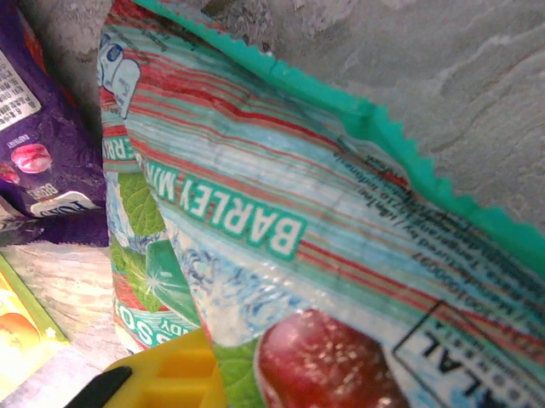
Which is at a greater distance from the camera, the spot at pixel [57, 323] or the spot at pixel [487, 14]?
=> the spot at pixel [57, 323]
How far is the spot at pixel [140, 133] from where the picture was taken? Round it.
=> approximately 8 centimeters
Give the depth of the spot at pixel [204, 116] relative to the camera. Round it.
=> approximately 7 centimeters
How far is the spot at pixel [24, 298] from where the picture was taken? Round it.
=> approximately 25 centimeters
